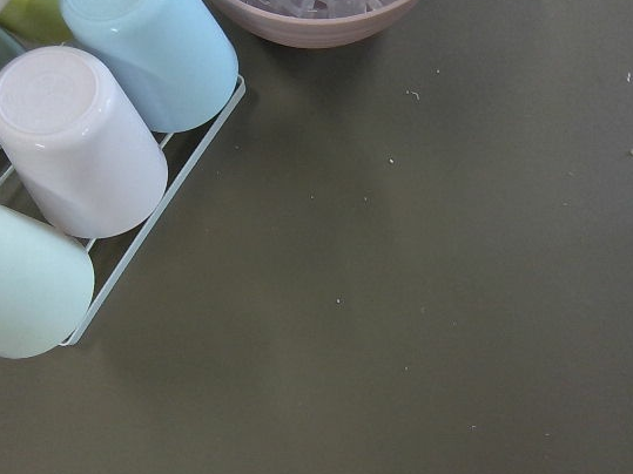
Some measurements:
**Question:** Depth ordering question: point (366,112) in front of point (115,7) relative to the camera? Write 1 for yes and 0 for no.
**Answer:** 0

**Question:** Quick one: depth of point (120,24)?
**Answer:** 25.1 centimeters

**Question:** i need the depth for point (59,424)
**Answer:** 37.3 centimeters

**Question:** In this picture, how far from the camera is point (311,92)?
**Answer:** 42.0 centimeters

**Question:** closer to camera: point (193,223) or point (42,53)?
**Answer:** point (42,53)

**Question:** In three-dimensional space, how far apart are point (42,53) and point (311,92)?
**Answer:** 21.2 centimeters

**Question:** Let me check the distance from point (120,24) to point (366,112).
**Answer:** 21.2 centimeters

